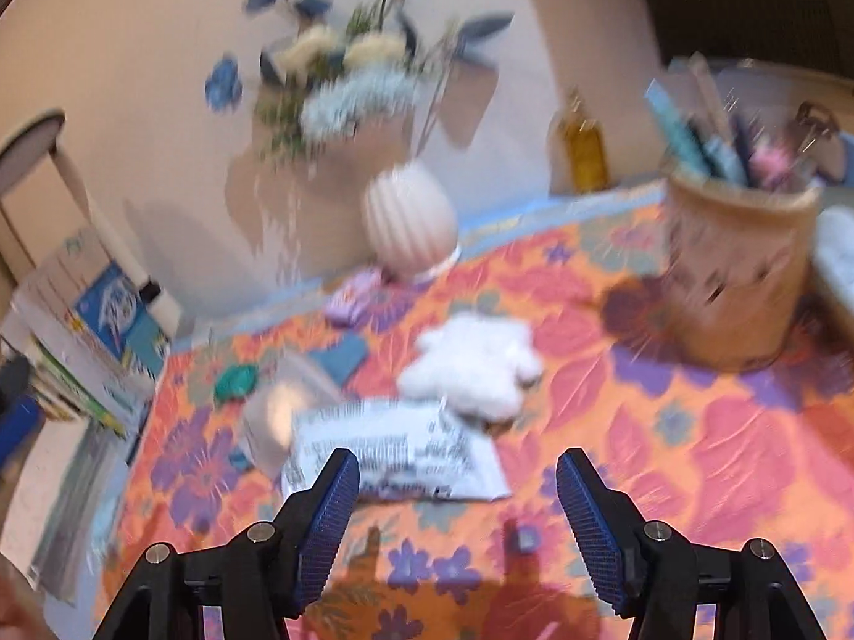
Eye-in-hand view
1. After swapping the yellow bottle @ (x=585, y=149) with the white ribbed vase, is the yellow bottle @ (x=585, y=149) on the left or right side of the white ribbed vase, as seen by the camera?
left
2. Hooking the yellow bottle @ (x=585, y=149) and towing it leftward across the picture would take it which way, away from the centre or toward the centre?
toward the centre
